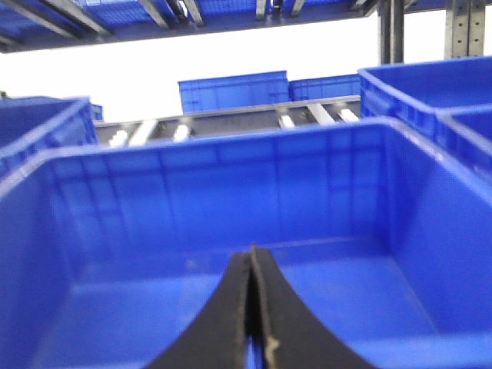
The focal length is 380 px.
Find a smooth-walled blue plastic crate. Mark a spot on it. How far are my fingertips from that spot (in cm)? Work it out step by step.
Where the fingertips would meet: pixel (251, 279), depth: about 11.7 cm
Smooth-walled blue plastic crate: pixel (224, 92), depth: about 138.6 cm
Forward = object depth - fingertip depth = 138.6 - 11.7 = 126.9 cm
Right of the fingertips: about -8.9 cm
Down from the fingertips: about -34.1 cm
Straight-line distance = sqrt(forward^2 + right^2 + down^2) = sqrt(126.9^2 + (-8.9)^2 + (-34.1)^2) = 131.7 cm
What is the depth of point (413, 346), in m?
0.175
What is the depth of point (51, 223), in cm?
43.7
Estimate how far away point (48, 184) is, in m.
0.437
